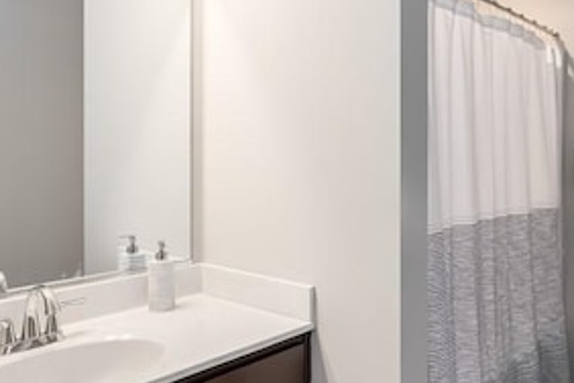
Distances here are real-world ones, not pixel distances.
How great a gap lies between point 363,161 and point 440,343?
0.73 metres

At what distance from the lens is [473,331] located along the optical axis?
1811 mm

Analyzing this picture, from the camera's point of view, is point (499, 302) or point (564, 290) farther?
point (564, 290)

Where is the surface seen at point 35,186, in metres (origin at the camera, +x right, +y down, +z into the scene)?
(-0.65, -0.02, 1.65)

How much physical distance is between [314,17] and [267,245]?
0.69 m

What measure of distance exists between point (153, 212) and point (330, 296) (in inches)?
27.2

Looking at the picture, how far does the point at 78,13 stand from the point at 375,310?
46.8 inches

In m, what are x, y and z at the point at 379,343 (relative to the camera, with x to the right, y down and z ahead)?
(0.25, 0.39, 1.37)

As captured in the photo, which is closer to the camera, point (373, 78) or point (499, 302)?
point (373, 78)

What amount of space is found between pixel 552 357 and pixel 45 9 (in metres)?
2.37

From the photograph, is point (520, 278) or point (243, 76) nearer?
point (243, 76)

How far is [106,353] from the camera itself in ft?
5.05

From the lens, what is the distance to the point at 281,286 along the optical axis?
161 cm

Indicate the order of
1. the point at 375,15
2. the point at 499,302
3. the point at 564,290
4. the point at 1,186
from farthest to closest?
1. the point at 564,290
2. the point at 499,302
3. the point at 1,186
4. the point at 375,15

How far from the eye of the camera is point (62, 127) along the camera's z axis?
5.50 ft

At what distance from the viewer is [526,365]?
213 cm

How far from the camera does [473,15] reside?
1.82 meters

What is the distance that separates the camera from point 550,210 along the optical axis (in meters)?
2.27

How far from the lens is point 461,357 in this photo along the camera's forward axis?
5.86 ft

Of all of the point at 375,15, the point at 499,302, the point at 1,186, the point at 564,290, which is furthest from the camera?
the point at 564,290

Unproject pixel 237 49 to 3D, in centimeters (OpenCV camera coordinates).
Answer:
(-14, -45, 175)

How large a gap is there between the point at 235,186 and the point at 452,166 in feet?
2.39

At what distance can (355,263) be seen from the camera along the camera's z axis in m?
1.42
